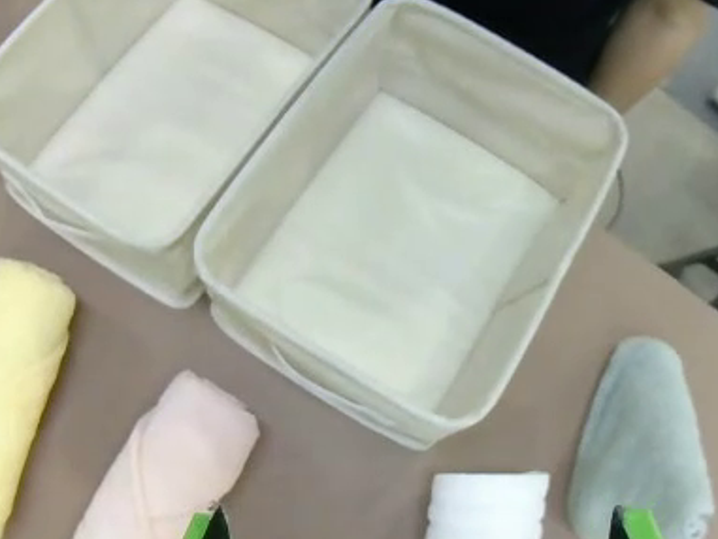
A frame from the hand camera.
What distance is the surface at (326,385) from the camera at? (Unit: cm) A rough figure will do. Roughly 49 cm from the viewpoint.
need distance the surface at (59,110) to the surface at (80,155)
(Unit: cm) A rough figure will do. roughly 5 cm
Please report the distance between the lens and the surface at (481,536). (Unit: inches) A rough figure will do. That's 18 in.
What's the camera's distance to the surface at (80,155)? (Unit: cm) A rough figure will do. The surface at (80,155) sits about 59 cm away.
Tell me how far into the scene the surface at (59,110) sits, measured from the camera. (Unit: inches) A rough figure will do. 23 in from the camera.
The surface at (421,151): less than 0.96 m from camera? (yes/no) Yes.
